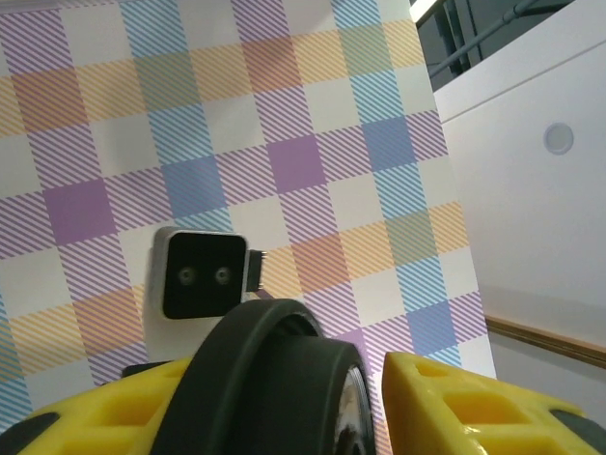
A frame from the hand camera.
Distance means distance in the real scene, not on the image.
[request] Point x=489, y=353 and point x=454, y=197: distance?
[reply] 31.0 centimetres.
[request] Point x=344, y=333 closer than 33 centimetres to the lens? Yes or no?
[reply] No.
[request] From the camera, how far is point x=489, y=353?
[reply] 73.2 centimetres.
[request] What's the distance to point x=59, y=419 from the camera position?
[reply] 6.1 centimetres.
